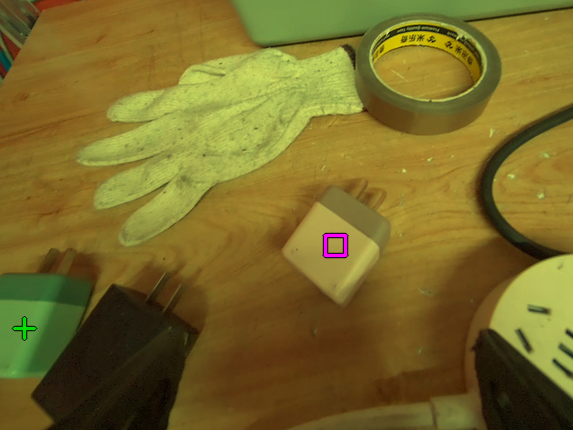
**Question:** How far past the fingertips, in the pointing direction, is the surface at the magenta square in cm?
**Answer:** about 5.3 centimetres

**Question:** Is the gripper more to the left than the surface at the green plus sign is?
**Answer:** no

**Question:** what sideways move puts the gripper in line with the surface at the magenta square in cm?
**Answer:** right 0.6 centimetres

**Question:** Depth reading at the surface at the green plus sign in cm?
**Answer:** about 14.8 centimetres

